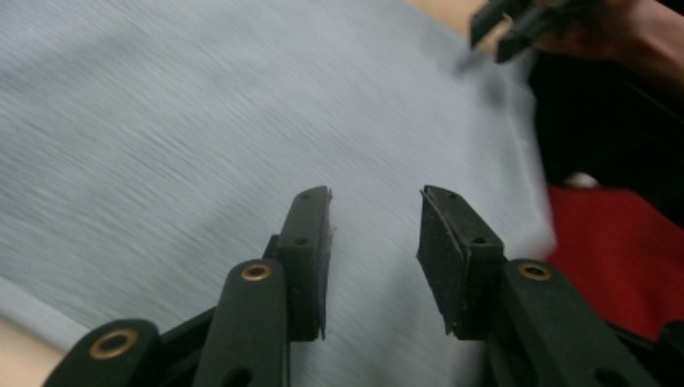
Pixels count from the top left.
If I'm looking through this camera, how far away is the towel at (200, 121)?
Around 17.3 cm.
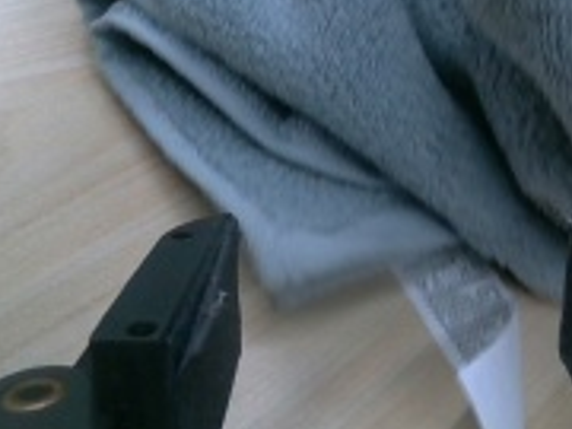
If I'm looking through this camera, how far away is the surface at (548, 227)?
Around 19.0 cm.
